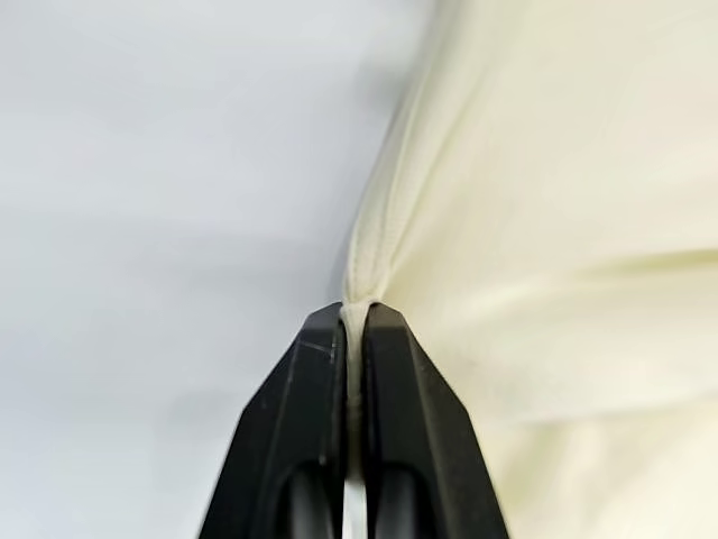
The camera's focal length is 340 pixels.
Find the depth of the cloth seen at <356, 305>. 3.3 in
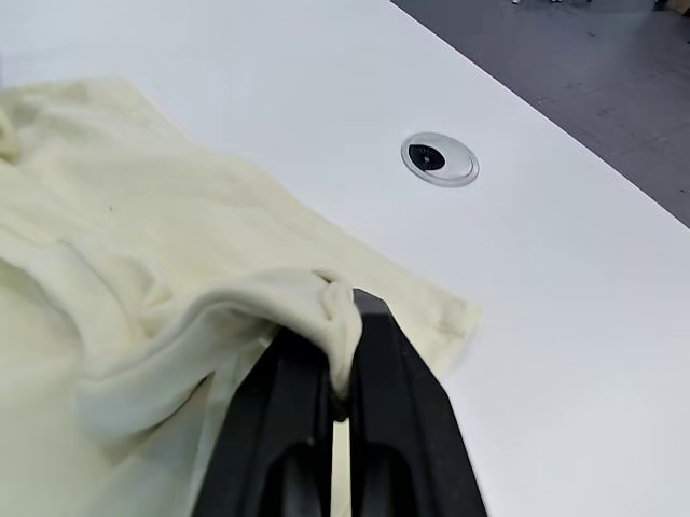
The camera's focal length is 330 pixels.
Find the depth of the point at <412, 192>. 9.4 in
